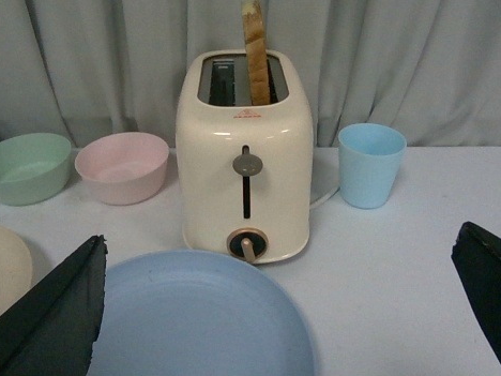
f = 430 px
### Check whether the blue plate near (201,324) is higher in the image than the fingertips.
No

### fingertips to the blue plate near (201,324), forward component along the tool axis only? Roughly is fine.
17 cm

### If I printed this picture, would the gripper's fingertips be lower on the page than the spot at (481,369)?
No

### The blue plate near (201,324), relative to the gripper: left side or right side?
Left

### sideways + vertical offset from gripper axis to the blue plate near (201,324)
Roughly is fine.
Left by 3 cm, then down by 25 cm

